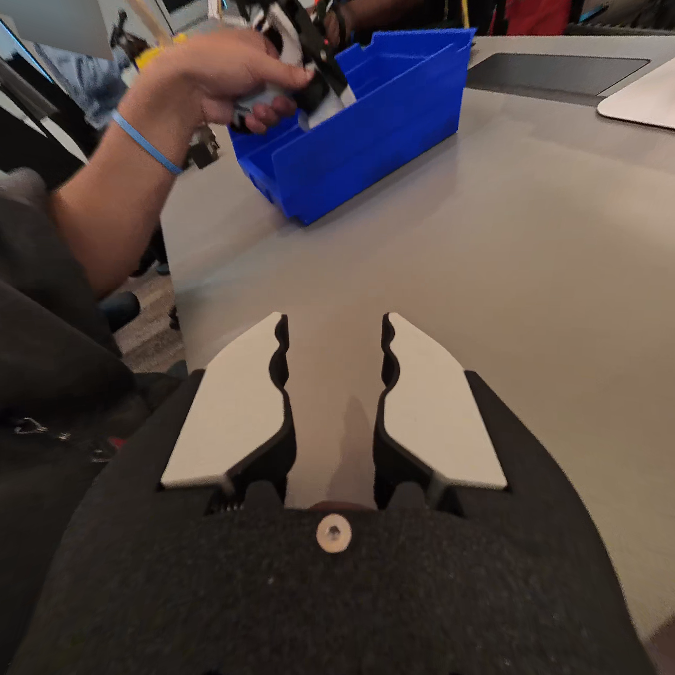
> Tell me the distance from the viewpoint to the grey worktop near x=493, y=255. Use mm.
Approximately 270 mm.
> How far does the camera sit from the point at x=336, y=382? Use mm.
Approximately 246 mm.
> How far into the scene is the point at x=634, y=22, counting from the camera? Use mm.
Approximately 1779 mm.
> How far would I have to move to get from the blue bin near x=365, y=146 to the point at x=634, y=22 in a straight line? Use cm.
Approximately 290.1 cm.
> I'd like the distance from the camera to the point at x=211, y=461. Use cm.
Approximately 6.4 cm.
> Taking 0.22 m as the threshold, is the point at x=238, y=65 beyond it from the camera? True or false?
True.
